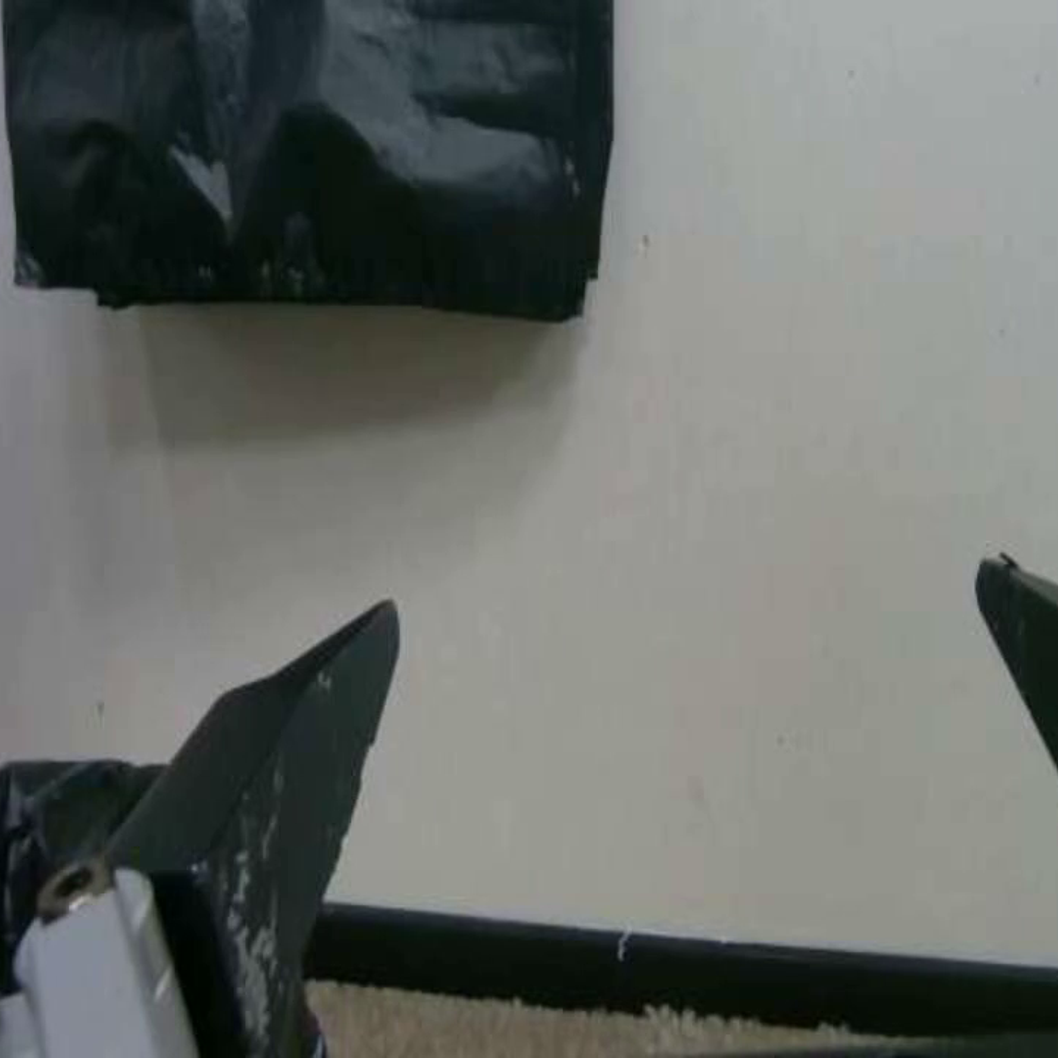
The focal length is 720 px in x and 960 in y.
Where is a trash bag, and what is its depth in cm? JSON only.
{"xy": [391, 152], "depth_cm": 39.1}
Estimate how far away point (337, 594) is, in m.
0.529
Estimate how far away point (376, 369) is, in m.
0.490
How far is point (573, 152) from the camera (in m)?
0.410
